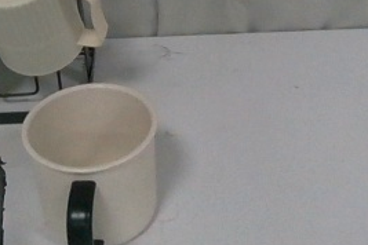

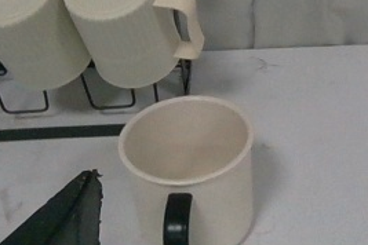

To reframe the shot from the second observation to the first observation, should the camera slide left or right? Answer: right
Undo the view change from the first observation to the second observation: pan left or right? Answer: right
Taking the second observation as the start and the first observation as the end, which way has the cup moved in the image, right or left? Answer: left
